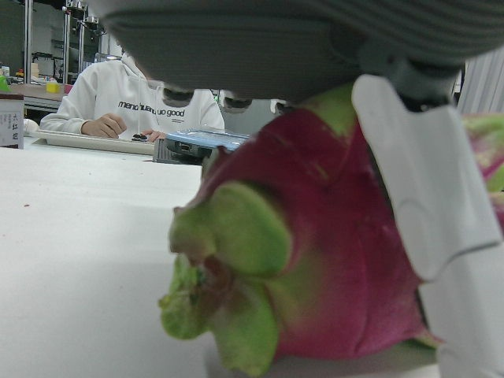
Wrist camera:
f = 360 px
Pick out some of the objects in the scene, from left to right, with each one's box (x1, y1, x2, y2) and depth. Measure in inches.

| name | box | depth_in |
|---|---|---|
| white box | [0, 92, 24, 149] | 21.2 |
| white keyboard | [26, 130, 154, 156] | 33.5 |
| blue electronic device | [153, 129, 249, 164] | 23.7 |

